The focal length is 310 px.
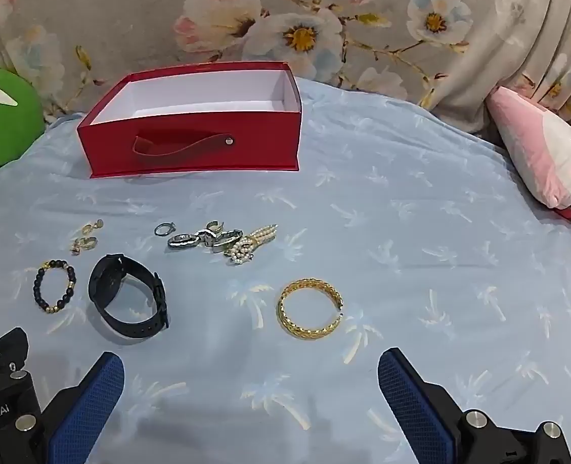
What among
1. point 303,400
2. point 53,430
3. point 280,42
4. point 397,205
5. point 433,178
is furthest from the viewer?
point 280,42

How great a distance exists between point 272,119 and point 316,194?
0.376 ft

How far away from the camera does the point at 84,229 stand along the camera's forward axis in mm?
327

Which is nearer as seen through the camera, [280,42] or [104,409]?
[104,409]

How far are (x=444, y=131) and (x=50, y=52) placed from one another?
901 mm

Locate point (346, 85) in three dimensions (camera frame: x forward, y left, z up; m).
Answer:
(0.683, -0.150, 0.349)

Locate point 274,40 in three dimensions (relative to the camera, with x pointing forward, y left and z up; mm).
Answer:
(581, 13, 411)

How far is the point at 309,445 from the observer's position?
0.178 m

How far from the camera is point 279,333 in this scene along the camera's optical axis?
24.8 centimetres

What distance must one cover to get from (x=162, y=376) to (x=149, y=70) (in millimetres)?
577

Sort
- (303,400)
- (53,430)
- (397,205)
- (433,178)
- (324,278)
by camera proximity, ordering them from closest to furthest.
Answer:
1. (53,430)
2. (303,400)
3. (324,278)
4. (397,205)
5. (433,178)

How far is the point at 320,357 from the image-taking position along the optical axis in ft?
0.764

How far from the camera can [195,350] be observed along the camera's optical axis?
22.7 cm

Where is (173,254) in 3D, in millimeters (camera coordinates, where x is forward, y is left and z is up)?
(308, 114, -22)

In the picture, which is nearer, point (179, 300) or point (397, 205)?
point (179, 300)

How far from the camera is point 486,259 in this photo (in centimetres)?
34.7

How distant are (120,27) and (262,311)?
640 millimetres

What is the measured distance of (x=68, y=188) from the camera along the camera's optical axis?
398 mm

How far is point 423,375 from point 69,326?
1.035ft

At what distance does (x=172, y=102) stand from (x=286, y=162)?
0.322m

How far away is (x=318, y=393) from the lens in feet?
0.685

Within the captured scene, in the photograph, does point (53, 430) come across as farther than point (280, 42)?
No

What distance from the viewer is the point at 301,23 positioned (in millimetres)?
548
